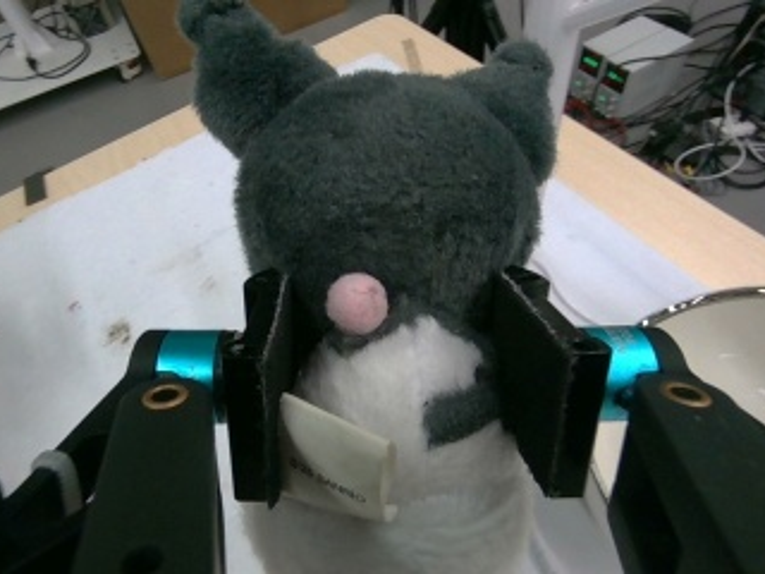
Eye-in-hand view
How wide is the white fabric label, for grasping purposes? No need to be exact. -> 2cm
